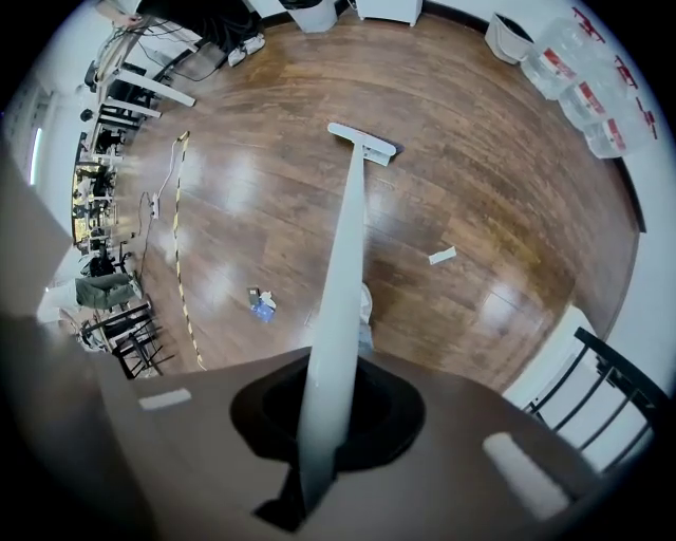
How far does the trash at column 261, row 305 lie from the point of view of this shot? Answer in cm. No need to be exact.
74 centimeters from the camera.
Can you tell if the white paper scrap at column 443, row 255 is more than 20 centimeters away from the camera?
Yes
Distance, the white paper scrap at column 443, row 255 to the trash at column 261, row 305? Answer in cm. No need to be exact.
Straight line: 82 centimeters.
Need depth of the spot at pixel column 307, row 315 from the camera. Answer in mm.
684 millimeters or so.
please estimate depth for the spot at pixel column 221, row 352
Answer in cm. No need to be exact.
The spot at pixel column 221, row 352 sits about 96 centimeters away.
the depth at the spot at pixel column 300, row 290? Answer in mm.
Depth: 665 millimeters.
